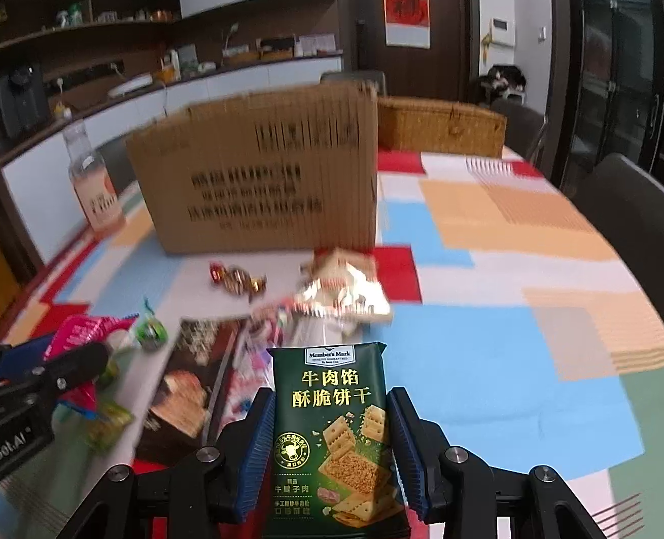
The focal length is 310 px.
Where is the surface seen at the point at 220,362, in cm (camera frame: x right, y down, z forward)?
(-7.5, 6.1, 19.4)

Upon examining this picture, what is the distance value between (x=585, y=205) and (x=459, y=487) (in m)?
0.652

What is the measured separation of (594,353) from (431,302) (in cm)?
15.7

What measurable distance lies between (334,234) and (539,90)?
6.798 ft

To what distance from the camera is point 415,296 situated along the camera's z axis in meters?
0.254

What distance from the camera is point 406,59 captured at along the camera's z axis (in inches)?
77.31

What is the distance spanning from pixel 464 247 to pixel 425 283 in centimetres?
8.0

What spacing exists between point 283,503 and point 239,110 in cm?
25.2

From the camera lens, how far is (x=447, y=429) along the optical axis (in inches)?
6.36

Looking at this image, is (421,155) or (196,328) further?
(421,155)

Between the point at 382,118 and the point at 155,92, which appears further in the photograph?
the point at 155,92

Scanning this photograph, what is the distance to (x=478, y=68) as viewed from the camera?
176.8 cm

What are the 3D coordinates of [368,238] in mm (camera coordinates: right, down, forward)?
(34, -30, 295)

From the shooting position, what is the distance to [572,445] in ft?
0.444

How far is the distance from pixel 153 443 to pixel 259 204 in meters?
0.213

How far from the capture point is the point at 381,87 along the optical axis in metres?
1.537

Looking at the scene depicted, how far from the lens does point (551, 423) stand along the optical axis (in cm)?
15.1

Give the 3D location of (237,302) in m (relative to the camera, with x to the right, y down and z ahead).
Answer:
(-0.082, 0.028, 0.261)

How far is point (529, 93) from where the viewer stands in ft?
5.096

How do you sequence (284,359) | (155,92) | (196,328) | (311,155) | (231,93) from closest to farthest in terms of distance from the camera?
(284,359) < (196,328) < (311,155) < (155,92) < (231,93)

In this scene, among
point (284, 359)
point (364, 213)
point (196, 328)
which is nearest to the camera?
point (284, 359)

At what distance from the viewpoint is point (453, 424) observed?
0.535 feet

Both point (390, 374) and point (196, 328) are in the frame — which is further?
point (196, 328)
